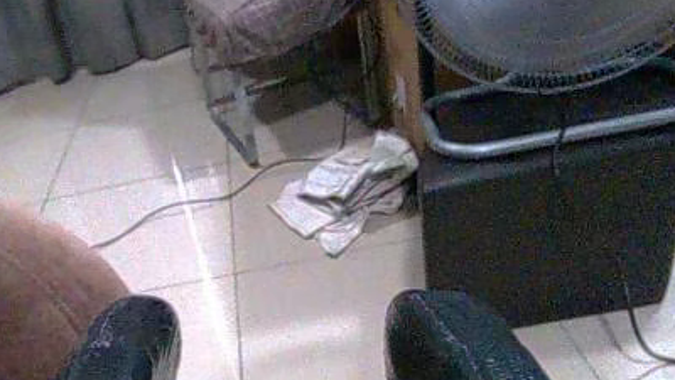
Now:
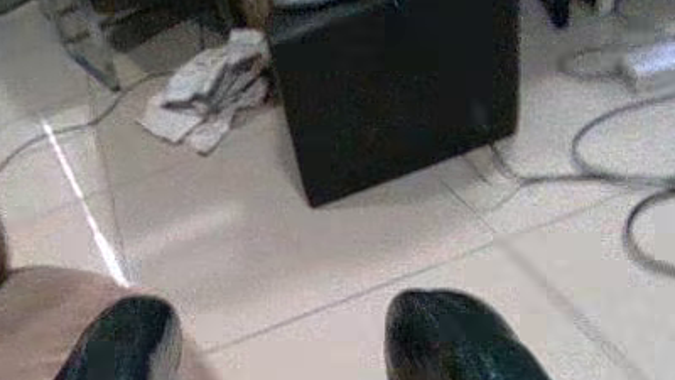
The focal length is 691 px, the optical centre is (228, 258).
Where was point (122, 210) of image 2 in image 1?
[245, 299]
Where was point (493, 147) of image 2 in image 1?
[634, 314]
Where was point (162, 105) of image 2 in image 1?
[298, 195]
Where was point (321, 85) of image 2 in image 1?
[465, 233]
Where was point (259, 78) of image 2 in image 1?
[398, 187]
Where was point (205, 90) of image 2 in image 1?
[343, 194]
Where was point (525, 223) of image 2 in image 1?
out of view
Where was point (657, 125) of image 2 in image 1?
out of view
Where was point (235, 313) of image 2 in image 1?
out of view
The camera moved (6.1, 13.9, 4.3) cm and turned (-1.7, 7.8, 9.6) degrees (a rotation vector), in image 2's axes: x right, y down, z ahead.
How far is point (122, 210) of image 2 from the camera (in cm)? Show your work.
Same point in image 1: (245, 299)
Lens distortion: small
Without the rotation = (245, 299) rotated by (1.7, -7.8, -9.6) degrees = (156, 283)
Shift in y = 283 − 210 = 73 px
Pixels from centre = 283 − 258 = 25 px
Depth = (focal length × move down − pixels from centre × move ahead) / shift = (691 × 13.9 − 25 × 4.3) / 73 = (9604.9 − 107.5) / 73 = 9497.4 / 73 = 130.1 cm
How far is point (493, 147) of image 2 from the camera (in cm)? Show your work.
Same point in image 1: (634, 314)
Lens distortion: small
Without the rotation = (634, 314) rotated by (1.7, -7.8, -9.6) degrees = (518, 234)
Shift in y = 234 − 147 = 87 px
Pixels from centre = 234 − 258 = -24 px
Depth = (focal length × move down − pixels from centre × move ahead) / shift = (691 × 13.9 − (-24) × 4.3) / 87 = (9604.9 − (-103.2)) / 87 = 9708.1 / 87 = 111.6 cm
